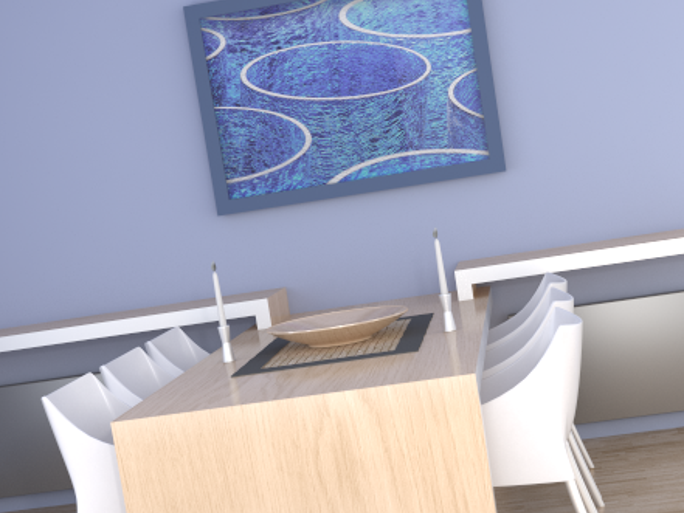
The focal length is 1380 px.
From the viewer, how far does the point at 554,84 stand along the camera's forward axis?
5.82 m

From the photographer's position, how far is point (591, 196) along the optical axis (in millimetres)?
5834

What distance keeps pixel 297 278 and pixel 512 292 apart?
94 centimetres

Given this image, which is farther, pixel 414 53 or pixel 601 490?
pixel 414 53

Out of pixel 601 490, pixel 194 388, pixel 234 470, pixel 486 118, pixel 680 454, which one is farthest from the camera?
pixel 486 118

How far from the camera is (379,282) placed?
5.97 metres

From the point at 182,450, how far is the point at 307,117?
2.46 m

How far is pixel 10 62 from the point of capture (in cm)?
610

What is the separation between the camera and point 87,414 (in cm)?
429

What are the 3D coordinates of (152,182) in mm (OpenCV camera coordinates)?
(-832, -325, 6064)

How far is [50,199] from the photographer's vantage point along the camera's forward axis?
241 inches

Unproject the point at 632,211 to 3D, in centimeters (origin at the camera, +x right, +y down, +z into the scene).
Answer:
(122, -19, 582)

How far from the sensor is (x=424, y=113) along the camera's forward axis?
229 inches

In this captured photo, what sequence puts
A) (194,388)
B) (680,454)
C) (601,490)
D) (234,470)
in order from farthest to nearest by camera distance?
(680,454) → (601,490) → (194,388) → (234,470)

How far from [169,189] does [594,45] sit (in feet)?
6.30

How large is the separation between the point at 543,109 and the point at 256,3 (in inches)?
50.8

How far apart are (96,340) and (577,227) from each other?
2.18m

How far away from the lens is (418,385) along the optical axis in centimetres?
362

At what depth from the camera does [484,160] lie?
19.1 ft

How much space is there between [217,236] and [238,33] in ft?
2.88

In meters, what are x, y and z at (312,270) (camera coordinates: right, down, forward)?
(-0.13, 0.06, 6.01)

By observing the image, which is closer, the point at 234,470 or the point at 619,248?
the point at 234,470

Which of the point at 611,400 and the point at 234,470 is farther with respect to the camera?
the point at 611,400
